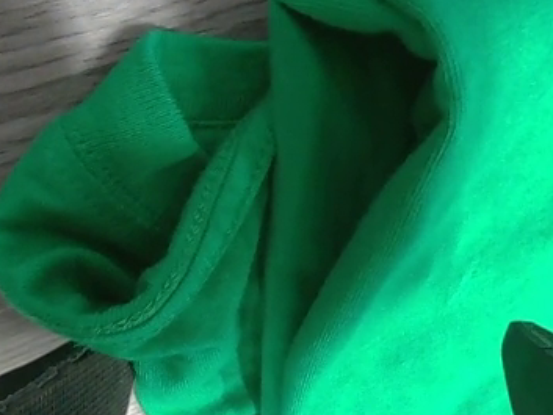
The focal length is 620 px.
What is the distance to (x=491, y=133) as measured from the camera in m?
0.10

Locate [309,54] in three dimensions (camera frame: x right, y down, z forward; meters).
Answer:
(0.006, -0.027, 0.111)

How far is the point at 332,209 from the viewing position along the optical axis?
12.8 centimetres

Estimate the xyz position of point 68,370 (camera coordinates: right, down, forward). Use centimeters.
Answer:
(-3.7, 2.9, 11.1)

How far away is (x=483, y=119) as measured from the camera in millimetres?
99

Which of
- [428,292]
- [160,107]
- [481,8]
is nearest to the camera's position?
[481,8]

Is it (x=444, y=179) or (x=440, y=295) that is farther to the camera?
(x=440, y=295)

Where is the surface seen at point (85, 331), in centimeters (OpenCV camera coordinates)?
(-3.3, 2.1, 10.8)

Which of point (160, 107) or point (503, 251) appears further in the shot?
point (503, 251)

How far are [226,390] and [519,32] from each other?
0.391 ft

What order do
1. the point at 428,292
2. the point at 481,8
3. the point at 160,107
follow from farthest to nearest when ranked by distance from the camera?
1. the point at 428,292
2. the point at 160,107
3. the point at 481,8

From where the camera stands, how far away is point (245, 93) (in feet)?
0.42

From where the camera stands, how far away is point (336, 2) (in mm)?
101

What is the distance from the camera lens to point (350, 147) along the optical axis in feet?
0.40

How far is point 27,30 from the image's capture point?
11.0 cm

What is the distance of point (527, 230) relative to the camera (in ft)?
0.55

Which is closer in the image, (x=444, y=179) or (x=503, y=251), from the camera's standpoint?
(x=444, y=179)

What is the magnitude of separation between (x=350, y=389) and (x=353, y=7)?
0.11m

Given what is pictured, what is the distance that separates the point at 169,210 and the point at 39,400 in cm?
4.2

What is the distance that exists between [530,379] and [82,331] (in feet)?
0.28

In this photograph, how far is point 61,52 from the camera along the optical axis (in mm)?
115

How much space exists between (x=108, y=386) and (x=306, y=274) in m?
0.05
